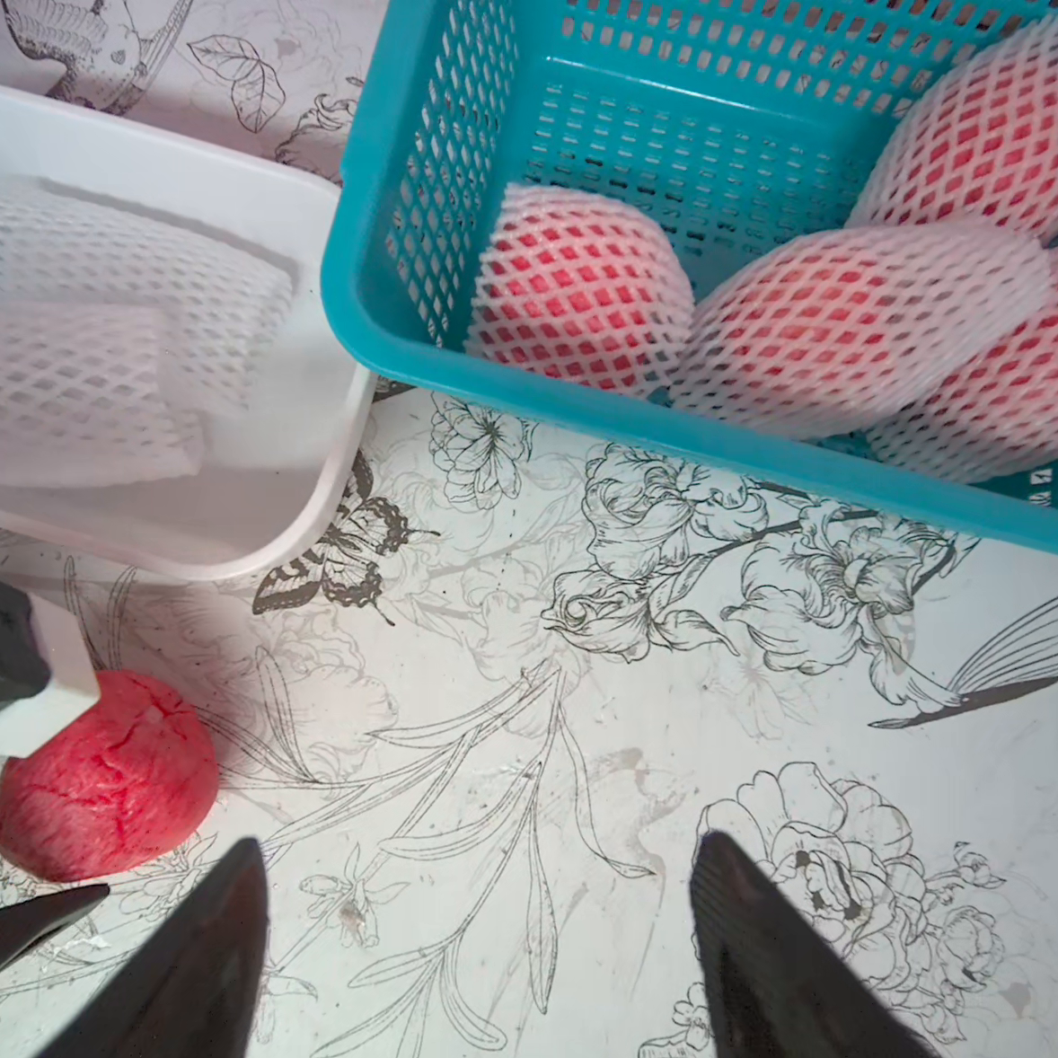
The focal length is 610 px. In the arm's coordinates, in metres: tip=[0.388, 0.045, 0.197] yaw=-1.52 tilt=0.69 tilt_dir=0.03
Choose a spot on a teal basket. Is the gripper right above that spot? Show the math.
Teal basket: pixel (714, 110)
Spot straight below the gripper: (476, 746)
Offset right in the image ~ 0.127 m
Offset up in the image ~ 0.311 m
Image right, in the arm's axes = (cos(yaw), sin(yaw)) = (cos(-1.52), sin(-1.52)) = (0.051, -0.999)
Image up, in the arm's axes = (-sin(yaw), cos(yaw)) = (0.999, 0.051)
Move = offset right * image right + offset up * image up = 0.127 * (0.051, -0.999) + 0.311 * (0.999, 0.051) = (0.317, -0.111) m
Target = tip + move = (0.388, 0.045) + (0.317, -0.111) = (0.705, -0.066) m
Length of the move = sqrt(0.317**2 + (-0.111)**2) = 0.336 m
Lined up (within 0.02 m)? 0.336 >= 0.02, so no
